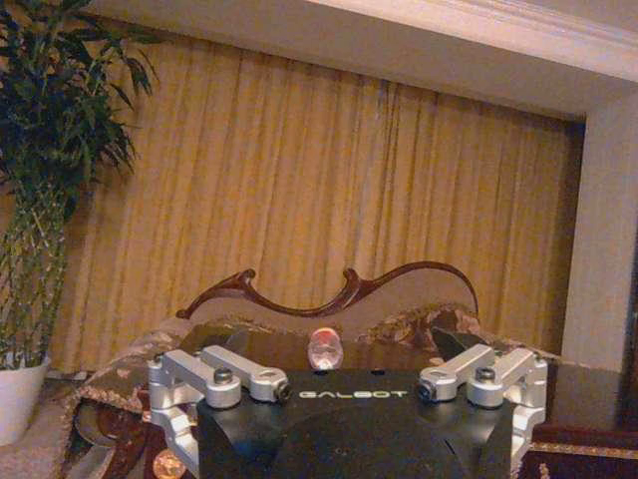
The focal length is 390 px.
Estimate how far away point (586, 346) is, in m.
2.402
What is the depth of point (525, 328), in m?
3.005
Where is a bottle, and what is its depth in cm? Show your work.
Position in the image: (325, 349)
Edge pixels: (307, 349), (343, 349)
Size in the image = 343 − 307 = 36 px
Physical size ≈ 7.0 cm
Depth = focal length × physical size ÷ size in the image = 390 × 7.0 ÷ 36 = 75.8 cm
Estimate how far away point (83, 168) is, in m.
1.873
